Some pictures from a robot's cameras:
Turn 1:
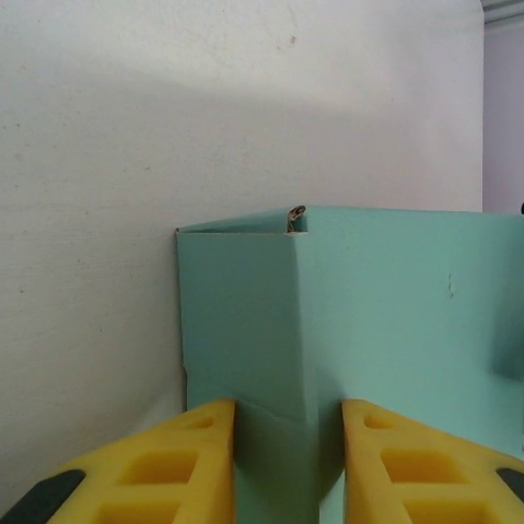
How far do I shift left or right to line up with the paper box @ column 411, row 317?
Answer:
Right: 3.1 centimetres.
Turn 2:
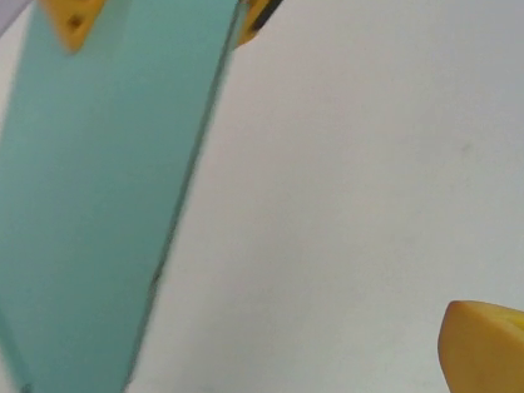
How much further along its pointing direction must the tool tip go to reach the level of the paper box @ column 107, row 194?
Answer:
5.3 centimetres.
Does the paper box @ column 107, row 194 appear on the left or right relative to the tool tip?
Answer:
Left.
